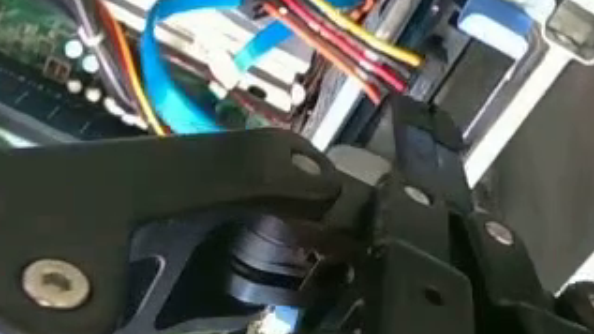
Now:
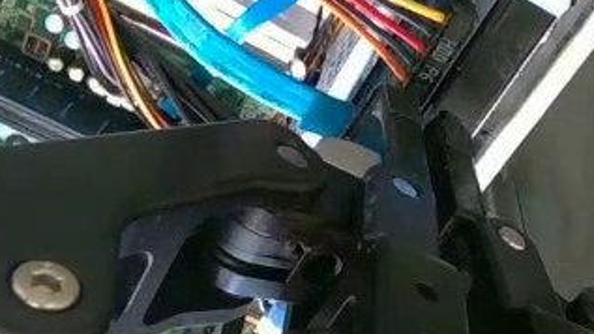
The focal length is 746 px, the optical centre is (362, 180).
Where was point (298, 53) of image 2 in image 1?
[298, 78]
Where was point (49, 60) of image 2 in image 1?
[69, 82]
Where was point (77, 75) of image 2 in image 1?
[94, 96]
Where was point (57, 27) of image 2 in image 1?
[76, 52]
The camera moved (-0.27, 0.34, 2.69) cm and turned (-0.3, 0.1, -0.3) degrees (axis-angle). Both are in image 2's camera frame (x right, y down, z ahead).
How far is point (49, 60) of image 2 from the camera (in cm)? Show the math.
In image 1: (69, 82)
Lens distortion: small
With the camera's turn undone = (69, 82) rotated by (0.3, -0.1, 0.3) degrees = (68, 76)
Parallax in x = 68 − 49 = 19 px
Pixels from centre = 68 − 362 = -294 px
Depth = (focal length × move right − pixels from centre × move ahead) ÷ parallax = (746 × (-0.27) − (-294) × 2.69) ÷ 19 = (-201.42 − (-790.86)) ÷ 19 = 589.44 ÷ 19 = 31.0 cm
